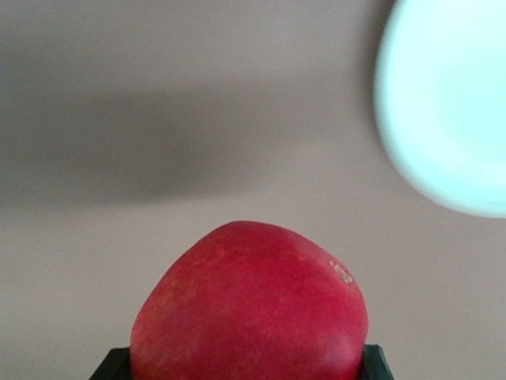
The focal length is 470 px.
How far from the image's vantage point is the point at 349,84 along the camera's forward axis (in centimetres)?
28.3

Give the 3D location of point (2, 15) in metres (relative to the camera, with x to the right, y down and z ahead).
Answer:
(-0.132, -0.093, 0.256)

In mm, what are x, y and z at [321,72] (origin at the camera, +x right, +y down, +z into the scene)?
(41, -69, 278)

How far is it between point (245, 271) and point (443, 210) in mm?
251

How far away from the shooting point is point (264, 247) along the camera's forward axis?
0.151 metres

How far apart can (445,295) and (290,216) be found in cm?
17.0

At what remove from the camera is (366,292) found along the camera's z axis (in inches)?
15.81

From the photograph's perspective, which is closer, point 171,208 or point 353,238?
point 171,208

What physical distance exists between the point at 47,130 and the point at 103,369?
201 millimetres

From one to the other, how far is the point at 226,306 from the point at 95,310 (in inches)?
12.15

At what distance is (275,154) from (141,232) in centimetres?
11.9

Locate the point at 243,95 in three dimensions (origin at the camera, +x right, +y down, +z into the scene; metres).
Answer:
(-0.005, -0.057, 0.287)

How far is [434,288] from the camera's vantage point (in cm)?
40.0

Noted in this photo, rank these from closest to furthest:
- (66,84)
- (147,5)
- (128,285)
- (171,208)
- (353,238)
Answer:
(147,5) → (66,84) → (171,208) → (353,238) → (128,285)

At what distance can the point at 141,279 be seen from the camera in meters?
0.385

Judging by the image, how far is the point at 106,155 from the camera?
311 millimetres

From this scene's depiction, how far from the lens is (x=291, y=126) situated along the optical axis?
30.1 centimetres

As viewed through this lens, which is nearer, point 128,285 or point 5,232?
point 5,232

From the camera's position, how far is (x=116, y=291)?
0.392 meters

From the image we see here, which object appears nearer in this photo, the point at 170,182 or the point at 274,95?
the point at 274,95

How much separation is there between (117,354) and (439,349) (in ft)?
1.307

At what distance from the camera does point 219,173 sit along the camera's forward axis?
0.322 metres

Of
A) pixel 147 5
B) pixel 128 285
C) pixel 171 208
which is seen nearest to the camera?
pixel 147 5
